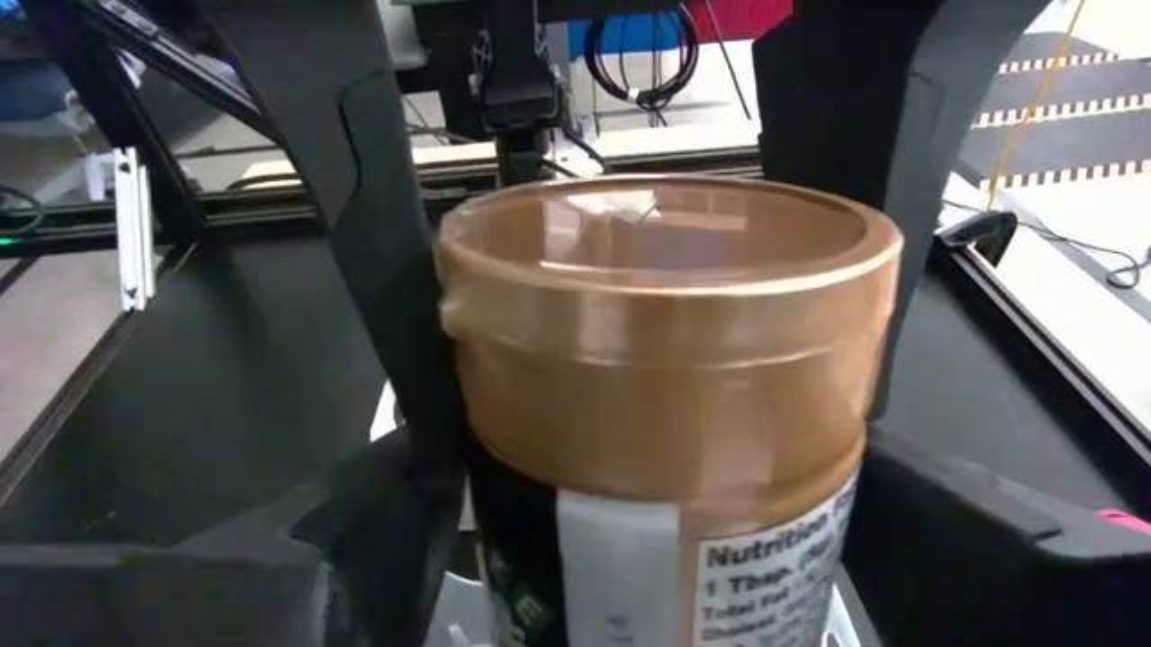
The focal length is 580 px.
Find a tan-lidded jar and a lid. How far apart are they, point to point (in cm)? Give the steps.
Tan-lidded jar: pixel (669, 302), depth ≈ 5.6 cm
Lid: pixel (738, 288), depth ≈ 5.7 cm
Offset across the image ≈ 0.7 cm
Depth offset = 5.7 - 5.6 = 0.1 cm
Total distance = √(offset across the image² + depth offset²) = √(0.7² + 0.1²) = 0.7 cm
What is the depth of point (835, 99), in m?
0.095
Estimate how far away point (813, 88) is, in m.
0.101
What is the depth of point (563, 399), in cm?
6.4
